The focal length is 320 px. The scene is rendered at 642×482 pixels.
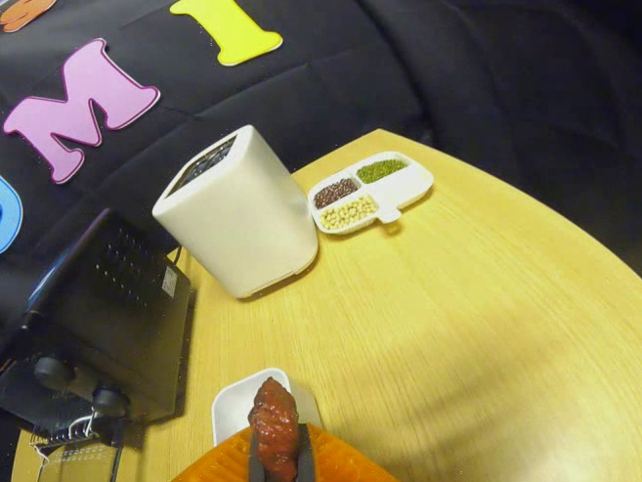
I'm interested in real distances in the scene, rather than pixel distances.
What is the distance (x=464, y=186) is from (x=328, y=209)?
0.532ft

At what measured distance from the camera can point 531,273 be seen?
0.21 metres

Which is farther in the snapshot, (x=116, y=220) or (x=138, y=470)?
(x=116, y=220)

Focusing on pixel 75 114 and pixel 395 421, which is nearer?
pixel 395 421

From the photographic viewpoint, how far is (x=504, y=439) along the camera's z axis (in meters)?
0.13

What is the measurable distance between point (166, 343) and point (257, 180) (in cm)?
21.3

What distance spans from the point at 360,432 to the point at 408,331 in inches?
3.64

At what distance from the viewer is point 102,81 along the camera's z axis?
51.9cm

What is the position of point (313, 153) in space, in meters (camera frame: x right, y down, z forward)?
(-0.013, -0.243, 0.753)

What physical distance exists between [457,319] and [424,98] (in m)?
0.77

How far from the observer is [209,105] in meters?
0.64

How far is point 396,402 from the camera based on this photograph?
184mm

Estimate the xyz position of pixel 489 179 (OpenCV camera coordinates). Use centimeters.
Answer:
(19.0, -8.7, 32.2)

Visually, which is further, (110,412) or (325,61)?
(325,61)

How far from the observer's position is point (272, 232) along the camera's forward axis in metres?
0.30

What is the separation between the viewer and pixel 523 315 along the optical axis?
0.19 metres

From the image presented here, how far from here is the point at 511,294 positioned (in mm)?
208
